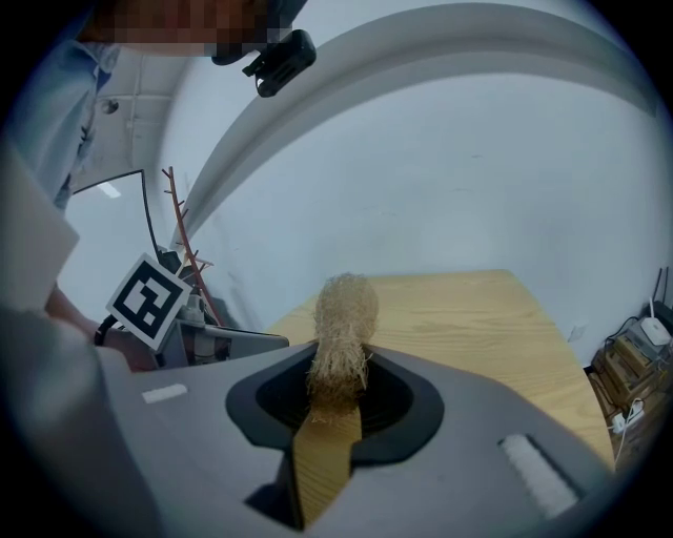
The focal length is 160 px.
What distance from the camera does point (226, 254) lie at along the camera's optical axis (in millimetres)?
1082

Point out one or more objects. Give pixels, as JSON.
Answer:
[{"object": "scrubber", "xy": [342, 321]}]

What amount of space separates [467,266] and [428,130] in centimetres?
38.6

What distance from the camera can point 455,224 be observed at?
35.9 cm

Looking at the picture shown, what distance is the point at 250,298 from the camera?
109.9 cm

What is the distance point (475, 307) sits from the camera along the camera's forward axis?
0.245m

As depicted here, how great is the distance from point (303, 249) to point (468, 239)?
592mm

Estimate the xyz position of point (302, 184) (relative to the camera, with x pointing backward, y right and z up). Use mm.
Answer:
(-568, -134, 316)

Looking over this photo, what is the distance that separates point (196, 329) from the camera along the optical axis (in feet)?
0.367

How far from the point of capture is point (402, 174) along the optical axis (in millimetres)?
393

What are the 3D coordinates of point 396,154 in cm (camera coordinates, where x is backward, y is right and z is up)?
(-38.0, 17.0, 31.4)

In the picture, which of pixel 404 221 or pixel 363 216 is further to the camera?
pixel 363 216

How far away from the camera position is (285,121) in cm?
49.8

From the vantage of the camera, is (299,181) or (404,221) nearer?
(404,221)

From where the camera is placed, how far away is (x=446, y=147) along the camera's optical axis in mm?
306

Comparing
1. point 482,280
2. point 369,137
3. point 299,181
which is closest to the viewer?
point 482,280

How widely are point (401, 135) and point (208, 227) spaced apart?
58.53 inches

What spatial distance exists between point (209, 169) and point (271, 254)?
633 millimetres
